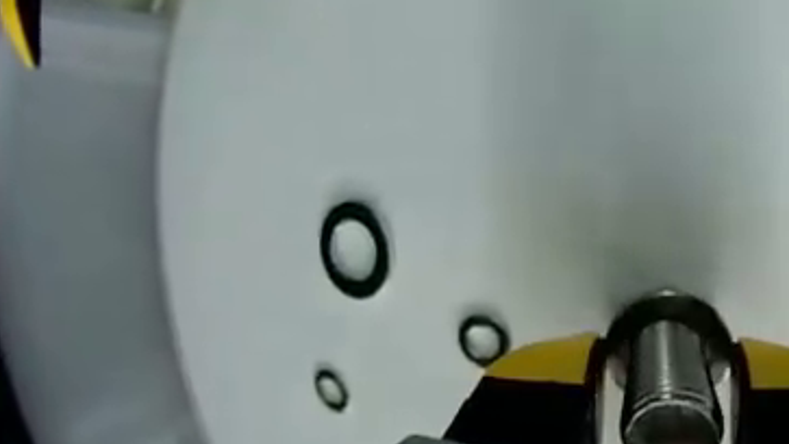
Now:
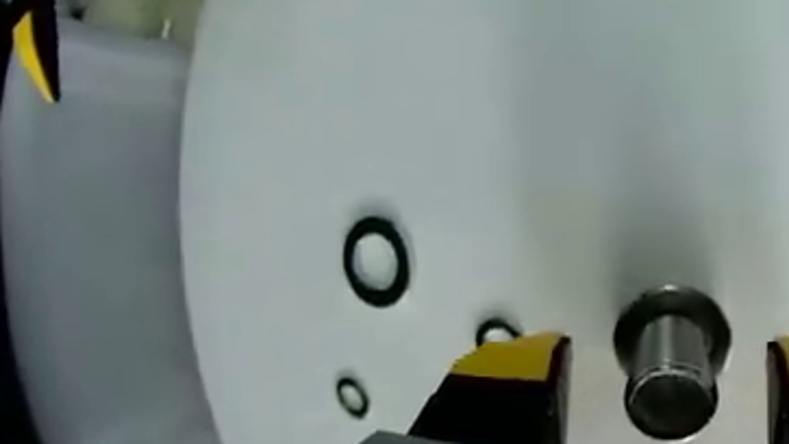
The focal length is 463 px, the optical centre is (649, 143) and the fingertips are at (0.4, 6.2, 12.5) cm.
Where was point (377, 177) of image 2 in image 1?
[356, 159]
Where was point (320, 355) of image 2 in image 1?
[299, 346]
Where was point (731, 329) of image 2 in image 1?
[730, 337]
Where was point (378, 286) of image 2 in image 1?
[356, 276]
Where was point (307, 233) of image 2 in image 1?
[287, 219]
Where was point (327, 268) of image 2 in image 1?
[305, 256]
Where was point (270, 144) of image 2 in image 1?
[251, 123]
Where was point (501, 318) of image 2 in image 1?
[485, 315]
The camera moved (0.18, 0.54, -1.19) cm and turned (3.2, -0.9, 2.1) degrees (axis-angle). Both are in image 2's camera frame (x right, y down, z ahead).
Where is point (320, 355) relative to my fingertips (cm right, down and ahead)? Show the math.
Match in image 1: (299, 346)
Lens distortion: too large to triangulate
Depth: about 14.7 cm
Right of the camera: about -14.3 cm
Down from the camera: about 9.2 cm
From the fingertips = (right, down, depth) - fingertips = (-14.3, 9.2, 14.7) - (0.4, 6.2, 12.5) = (-14.7, 3.0, 2.2) cm
Between the fingers? no
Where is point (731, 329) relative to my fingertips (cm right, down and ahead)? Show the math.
Match in image 1: (730, 337)
Lens distortion: small
Without the rotation = (730, 337) rotated by (-3.2, 0.9, -2.1) degrees = (747, 365)
Parallax in y = 365 - 329 = 36 px
Pixels from centre = 365 - 143 = 222 px
Depth = (focal length * move down - pixels from centre * move ahead) / parallax = (463 * 0.54 - 222 * (-1.19)) / 36 = (250.02 - (-264.18)) / 36 = 514.2 / 36 = 14.3 cm
Right of the camera: about 2.7 cm
Down from the camera: about 6.2 cm
From the fingertips = (right, down, depth) - fingertips = (2.7, 6.2, 14.3) - (0.4, 6.2, 12.5) = (2.3, 0.0, 1.8) cm
Between the fingers? no
